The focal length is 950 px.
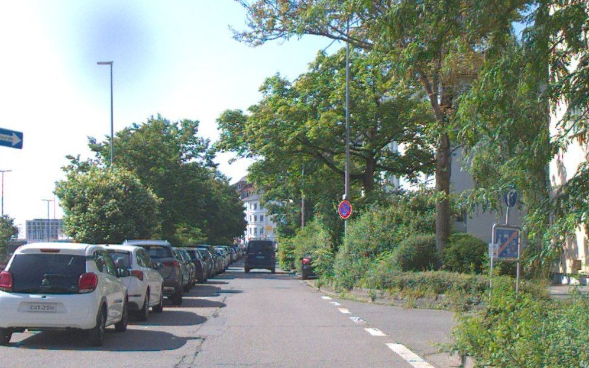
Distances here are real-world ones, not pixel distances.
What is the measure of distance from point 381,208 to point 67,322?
20.8 metres

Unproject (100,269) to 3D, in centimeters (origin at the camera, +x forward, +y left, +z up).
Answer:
(1462, 298, -125)

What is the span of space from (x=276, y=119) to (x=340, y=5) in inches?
997

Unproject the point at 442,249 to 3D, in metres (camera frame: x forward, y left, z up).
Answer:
(27.30, -4.24, -1.78)

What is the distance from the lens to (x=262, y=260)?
2236 inches

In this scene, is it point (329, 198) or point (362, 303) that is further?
point (329, 198)

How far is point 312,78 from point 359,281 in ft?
33.0

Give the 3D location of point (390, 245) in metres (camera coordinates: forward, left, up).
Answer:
(30.45, -3.04, -1.89)

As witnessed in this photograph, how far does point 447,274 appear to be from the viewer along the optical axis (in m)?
25.5

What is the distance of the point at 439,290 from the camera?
2504 centimetres

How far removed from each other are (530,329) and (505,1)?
3.20 metres

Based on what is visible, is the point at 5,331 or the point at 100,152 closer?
the point at 5,331

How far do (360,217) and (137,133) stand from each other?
1984 centimetres

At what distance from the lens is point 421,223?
31.4 meters

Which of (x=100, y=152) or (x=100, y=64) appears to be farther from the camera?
(x=100, y=152)

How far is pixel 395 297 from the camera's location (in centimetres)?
2648

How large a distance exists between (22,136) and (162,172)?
3233cm

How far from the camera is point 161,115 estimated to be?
54.9 m

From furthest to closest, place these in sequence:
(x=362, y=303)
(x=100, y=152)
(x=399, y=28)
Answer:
(x=100, y=152), (x=362, y=303), (x=399, y=28)

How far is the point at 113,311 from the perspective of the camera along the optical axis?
49.6 ft

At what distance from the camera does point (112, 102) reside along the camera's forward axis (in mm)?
48125

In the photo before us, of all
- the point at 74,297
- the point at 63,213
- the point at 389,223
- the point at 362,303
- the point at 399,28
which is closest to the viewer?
the point at 399,28

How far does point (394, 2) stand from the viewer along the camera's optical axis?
35.2 ft
